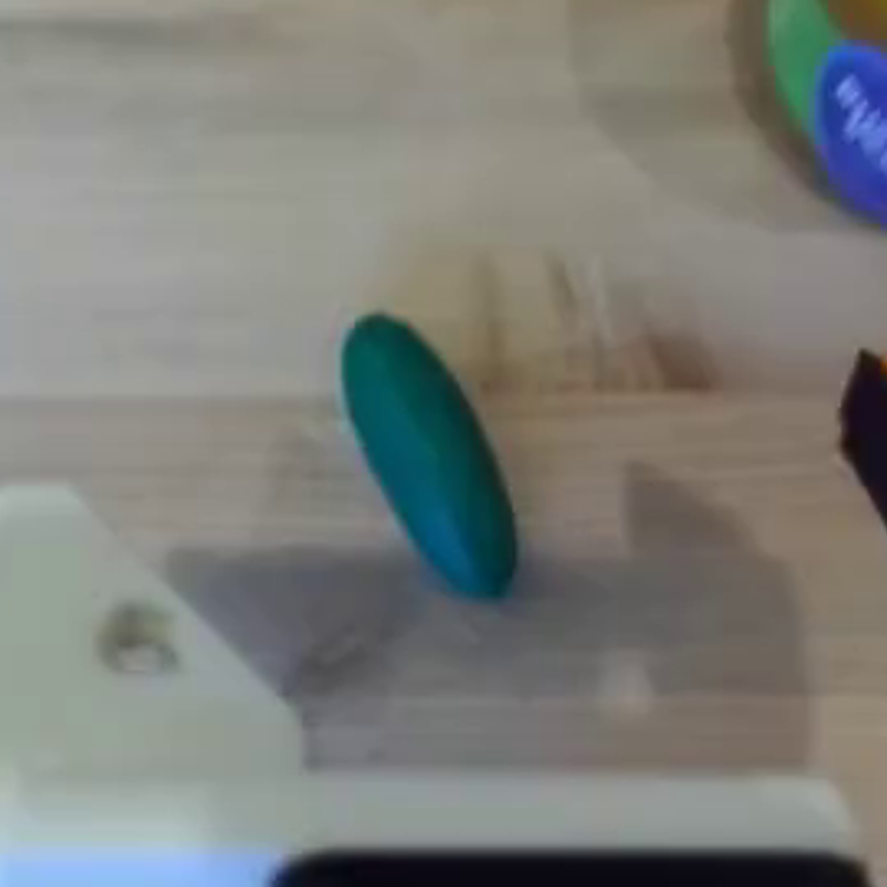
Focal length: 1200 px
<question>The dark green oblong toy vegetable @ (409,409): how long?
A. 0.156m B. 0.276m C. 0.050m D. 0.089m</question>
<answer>D. 0.089m</answer>
